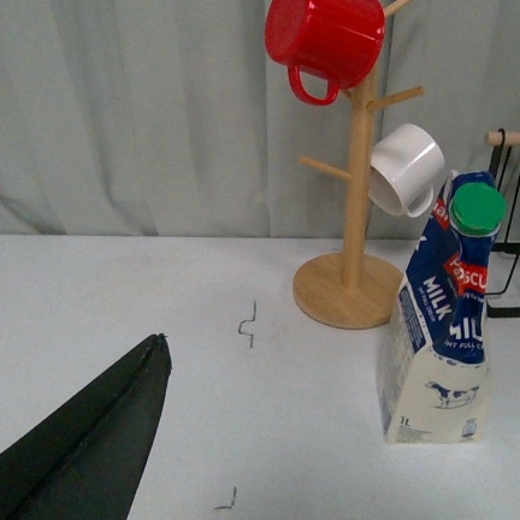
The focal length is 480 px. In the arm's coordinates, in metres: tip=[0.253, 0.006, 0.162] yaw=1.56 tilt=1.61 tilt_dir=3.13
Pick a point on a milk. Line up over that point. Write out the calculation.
Milk: pixel (445, 329)
Spot straight below the gripper: below the image
Error right in the image ~ 0.082 m
Error up in the image ~ 0.165 m
Image right, in the arm's axes = (cos(yaw), sin(yaw)) = (cos(1.56), sin(1.56)) = (0.011, 1.000)
Image up, in the arm's axes = (-sin(yaw), cos(yaw)) = (-1.000, 0.011)
Move = error right * image right + error up * image up = 0.082 * (0.011, 1.000) + 0.165 * (-1.000, 0.011) = (-0.164, 0.084) m
New position = tip + move = (0.253, 0.006) + (-0.164, 0.084) = (0.089, 0.090) m
Length of the move = sqrt((-0.164)**2 + 0.084**2) = 0.184 m
Already lined up (within 0.02 m)? 0.184 >= 0.02, so no
